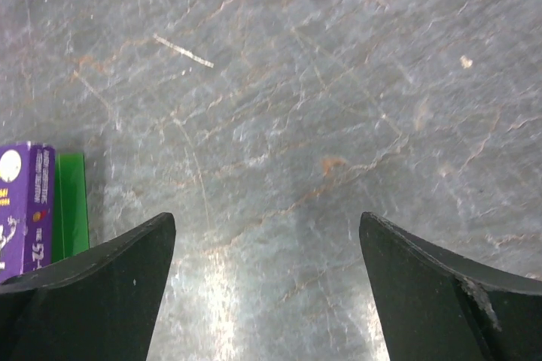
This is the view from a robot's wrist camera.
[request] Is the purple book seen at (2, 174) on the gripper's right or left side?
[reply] left
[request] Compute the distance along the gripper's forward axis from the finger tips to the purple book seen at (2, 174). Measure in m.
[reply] about 0.077 m
